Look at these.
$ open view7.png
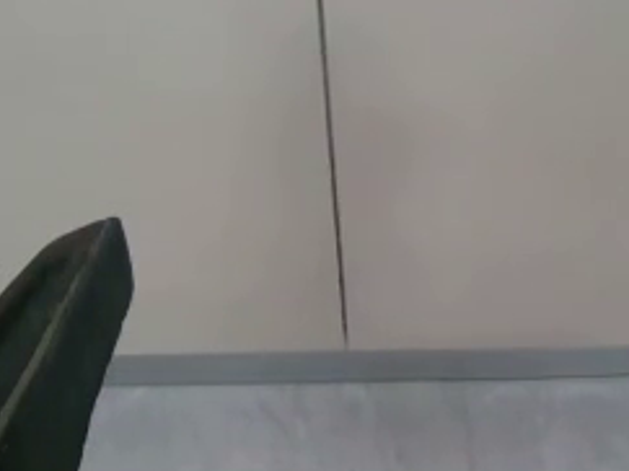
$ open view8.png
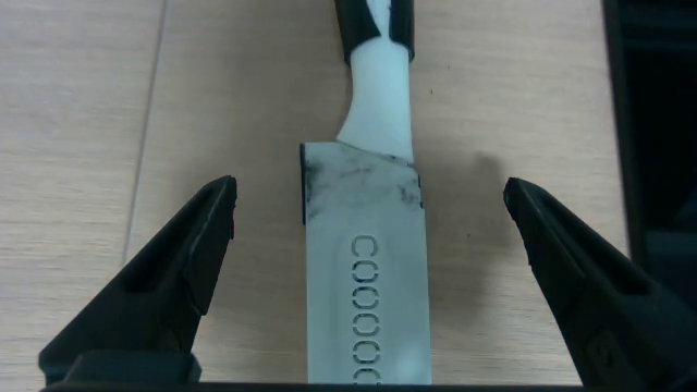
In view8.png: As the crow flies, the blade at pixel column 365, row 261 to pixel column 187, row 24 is 135 millimetres.
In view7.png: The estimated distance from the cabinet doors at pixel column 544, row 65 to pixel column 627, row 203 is 165 millimetres.
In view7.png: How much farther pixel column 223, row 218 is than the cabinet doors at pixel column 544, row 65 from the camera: 116 millimetres.
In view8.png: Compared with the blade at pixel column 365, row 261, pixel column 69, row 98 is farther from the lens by 28 millimetres.
